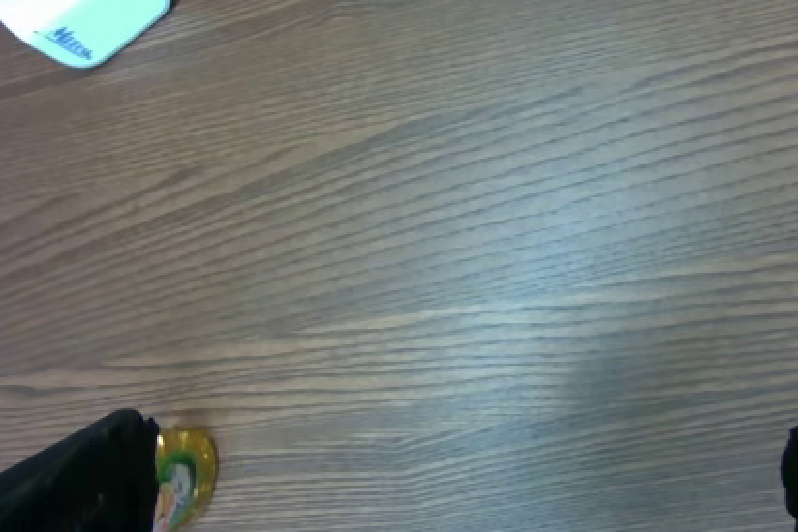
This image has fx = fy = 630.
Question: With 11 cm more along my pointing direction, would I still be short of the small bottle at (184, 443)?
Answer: Yes

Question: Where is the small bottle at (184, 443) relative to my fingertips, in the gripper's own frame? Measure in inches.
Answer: 7.3 in left, then 8.3 in down, then 8.4 in forward

